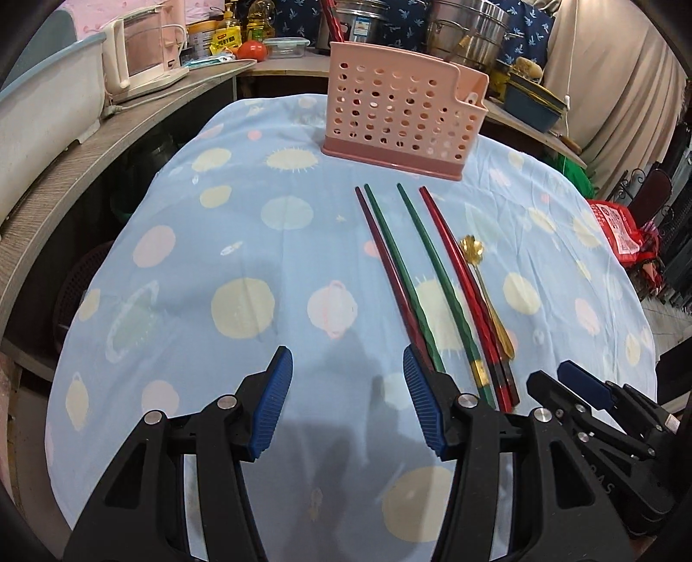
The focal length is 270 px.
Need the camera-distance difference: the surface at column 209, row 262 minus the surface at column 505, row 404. Something like 1.7 inches.
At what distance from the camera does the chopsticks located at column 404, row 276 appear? Roughly 8.1 inches.
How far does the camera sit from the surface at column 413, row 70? Looks like 8.0 inches.
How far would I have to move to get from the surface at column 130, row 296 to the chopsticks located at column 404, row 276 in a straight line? 8.9 inches
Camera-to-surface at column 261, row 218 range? 9.0 inches or so.
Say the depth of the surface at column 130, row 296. Approximately 6.4 inches.
